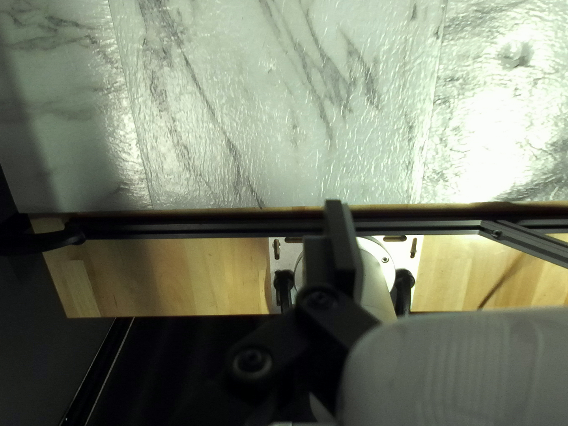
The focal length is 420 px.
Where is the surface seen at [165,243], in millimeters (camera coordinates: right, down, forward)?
(-145, 38, 532)

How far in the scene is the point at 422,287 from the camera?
559mm

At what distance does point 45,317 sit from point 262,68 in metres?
0.545

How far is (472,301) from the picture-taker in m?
0.571

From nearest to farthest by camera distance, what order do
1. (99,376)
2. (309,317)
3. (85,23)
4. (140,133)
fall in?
(309,317)
(85,23)
(140,133)
(99,376)

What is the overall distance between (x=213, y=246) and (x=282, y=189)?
0.117 meters

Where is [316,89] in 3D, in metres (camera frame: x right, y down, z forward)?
(0.032, -0.122, 0.432)

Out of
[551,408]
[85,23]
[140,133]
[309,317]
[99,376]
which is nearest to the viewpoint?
[551,408]

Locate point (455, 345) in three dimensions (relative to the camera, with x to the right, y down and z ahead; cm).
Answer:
(3.0, 2.3, 7.6)

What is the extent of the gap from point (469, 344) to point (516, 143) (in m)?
0.445

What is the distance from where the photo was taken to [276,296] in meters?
0.563

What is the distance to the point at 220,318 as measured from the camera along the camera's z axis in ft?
3.286

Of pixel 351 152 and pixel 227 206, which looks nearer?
pixel 351 152

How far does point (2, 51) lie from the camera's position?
1.379ft

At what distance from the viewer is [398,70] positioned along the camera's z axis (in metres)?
0.421

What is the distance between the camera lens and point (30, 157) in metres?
0.472

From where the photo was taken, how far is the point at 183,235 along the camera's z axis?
501mm

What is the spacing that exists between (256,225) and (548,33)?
1.126 ft

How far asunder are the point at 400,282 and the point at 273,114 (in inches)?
10.14

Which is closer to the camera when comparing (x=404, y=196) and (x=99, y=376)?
(x=404, y=196)

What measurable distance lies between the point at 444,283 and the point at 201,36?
0.409 m

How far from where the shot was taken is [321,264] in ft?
0.414
